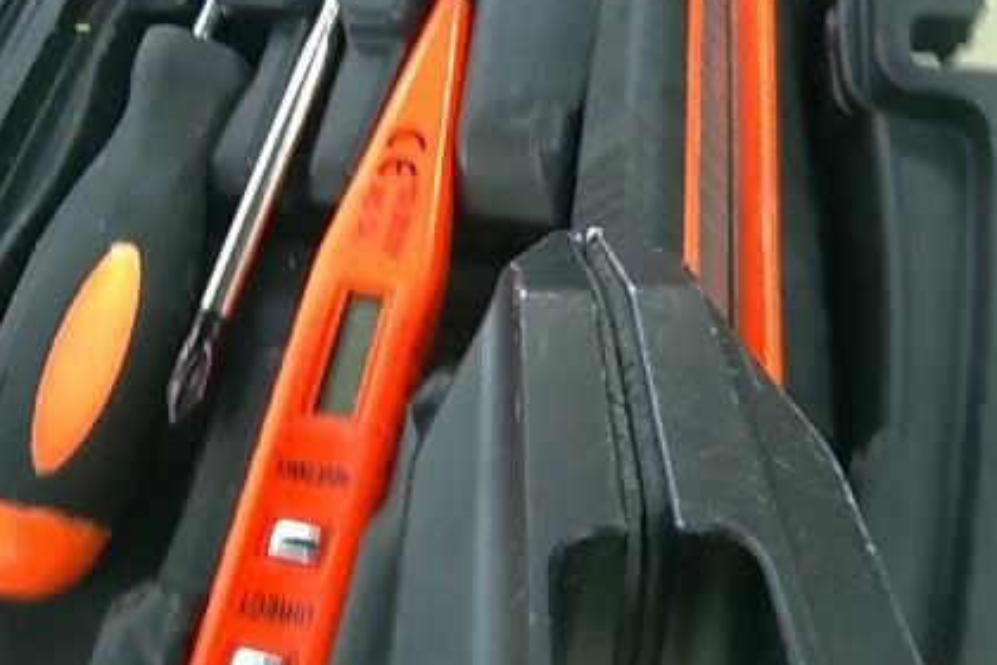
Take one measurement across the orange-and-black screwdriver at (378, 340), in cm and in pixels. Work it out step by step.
True size ≈ 1.8 cm
Edges: (296, 316), (428, 355)
Size in the image = √((428 - 296)² + (355 - 316)²) = 138 px
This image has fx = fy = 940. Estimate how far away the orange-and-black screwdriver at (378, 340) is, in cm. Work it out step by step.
Distance from the camera = focal length × true size / size in the image = 940 × 1.8 / 138 = 12.3 cm
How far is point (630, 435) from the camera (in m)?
0.064
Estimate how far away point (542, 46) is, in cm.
13.8
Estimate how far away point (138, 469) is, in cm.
12.5
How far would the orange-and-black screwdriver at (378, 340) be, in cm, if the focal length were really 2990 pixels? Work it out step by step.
Distance from the camera = focal length × true size / size in the image = 2990 × 1.8 / 138 = 39.0 cm
